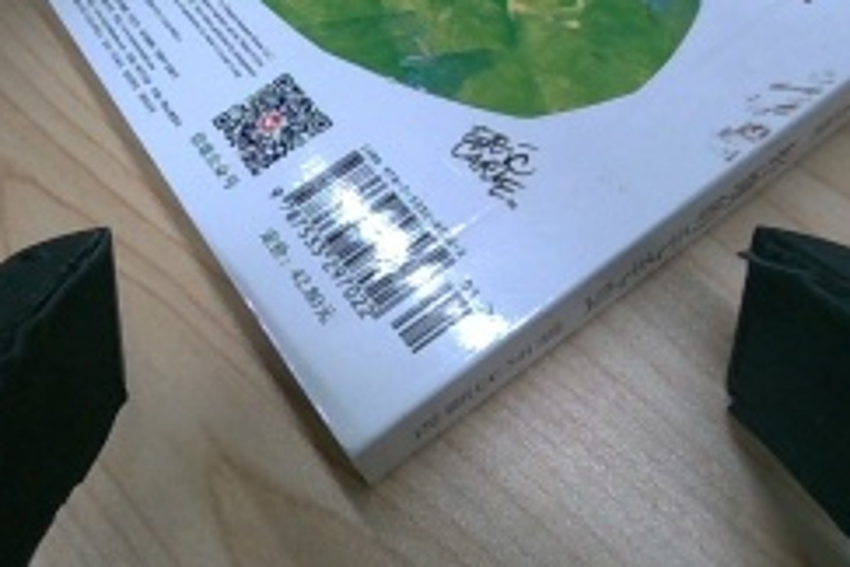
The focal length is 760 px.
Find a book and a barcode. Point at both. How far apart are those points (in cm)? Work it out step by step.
Book: pixel (473, 26), depth ~ 11.8 cm
Barcode: pixel (386, 253), depth ~ 10.2 cm
Offset in the image plane ~ 3.7 cm
Depth offset = 11.8 - 10.2 = 1.6 cm
Distance = sqrt(offset in the image plane**2 + depth offset**2) = sqrt(3.7**2 + 1.6**2) = 4.0 cm
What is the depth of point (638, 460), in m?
0.098
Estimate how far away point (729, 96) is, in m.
0.104
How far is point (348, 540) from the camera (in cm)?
9.9
